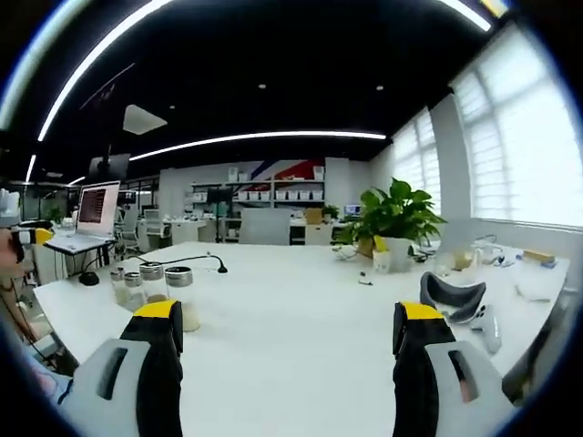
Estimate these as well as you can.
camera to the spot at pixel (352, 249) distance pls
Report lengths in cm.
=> 107.0 cm
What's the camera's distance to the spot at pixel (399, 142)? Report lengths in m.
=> 3.385 m
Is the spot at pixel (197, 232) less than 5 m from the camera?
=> yes
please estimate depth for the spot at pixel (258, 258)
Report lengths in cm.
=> 91.4 cm
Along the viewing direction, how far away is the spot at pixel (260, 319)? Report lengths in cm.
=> 37.0 cm
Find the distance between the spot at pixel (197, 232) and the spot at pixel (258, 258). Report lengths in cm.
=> 314.1 cm
